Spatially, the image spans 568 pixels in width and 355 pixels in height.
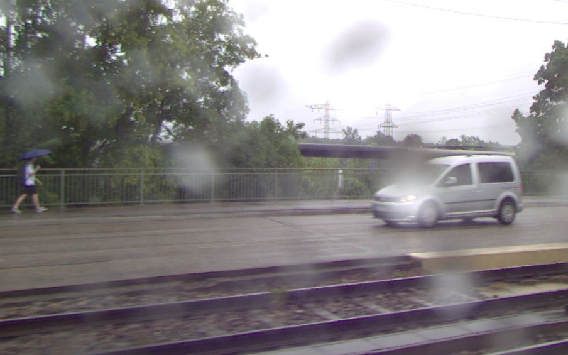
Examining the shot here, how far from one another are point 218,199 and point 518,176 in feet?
32.0

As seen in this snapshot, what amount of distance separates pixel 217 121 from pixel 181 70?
9.37ft

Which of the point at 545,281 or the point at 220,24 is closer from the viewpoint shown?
the point at 545,281

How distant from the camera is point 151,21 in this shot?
78.2 feet

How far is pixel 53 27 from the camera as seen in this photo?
24601 millimetres

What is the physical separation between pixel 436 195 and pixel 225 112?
14.3 metres

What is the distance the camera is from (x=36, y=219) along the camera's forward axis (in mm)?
16317

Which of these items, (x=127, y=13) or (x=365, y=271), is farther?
(x=127, y=13)

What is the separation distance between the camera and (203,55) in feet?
89.6

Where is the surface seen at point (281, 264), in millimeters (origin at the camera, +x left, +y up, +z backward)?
(15, -1126, -8475)

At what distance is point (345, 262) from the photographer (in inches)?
345

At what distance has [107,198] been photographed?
79.5ft

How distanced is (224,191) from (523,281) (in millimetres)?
15778

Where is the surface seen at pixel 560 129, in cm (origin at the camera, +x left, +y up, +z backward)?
(-2197, 366, -4718)

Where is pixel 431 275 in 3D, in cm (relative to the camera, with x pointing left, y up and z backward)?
(-202, -128, -831)

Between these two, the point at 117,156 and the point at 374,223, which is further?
the point at 117,156

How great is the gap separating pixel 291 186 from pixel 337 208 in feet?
24.3

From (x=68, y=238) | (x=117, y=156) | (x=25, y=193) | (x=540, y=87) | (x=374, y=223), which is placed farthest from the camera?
(x=540, y=87)

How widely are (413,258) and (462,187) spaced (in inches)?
275

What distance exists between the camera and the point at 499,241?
37.4ft

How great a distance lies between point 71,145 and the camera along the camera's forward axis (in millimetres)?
27870

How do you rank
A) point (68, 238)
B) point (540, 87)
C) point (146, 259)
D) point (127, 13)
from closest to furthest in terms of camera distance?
point (146, 259) → point (68, 238) → point (127, 13) → point (540, 87)

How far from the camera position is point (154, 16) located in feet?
87.5
